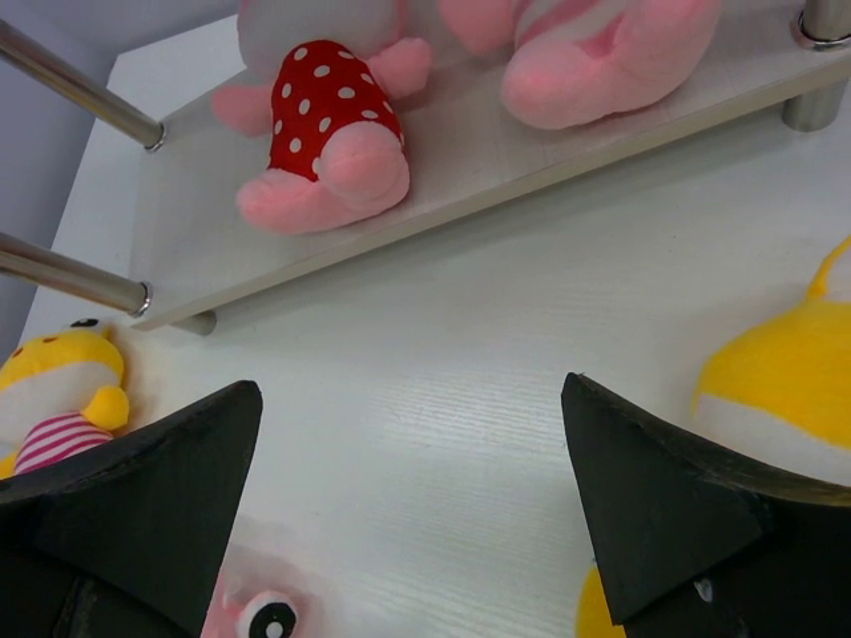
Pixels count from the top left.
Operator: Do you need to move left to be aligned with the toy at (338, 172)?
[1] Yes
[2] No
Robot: 1
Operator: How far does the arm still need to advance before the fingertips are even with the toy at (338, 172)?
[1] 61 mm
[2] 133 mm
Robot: 2
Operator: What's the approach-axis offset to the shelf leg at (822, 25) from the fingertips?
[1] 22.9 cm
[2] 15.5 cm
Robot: 2
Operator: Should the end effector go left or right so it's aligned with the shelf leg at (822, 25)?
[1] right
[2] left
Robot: 1
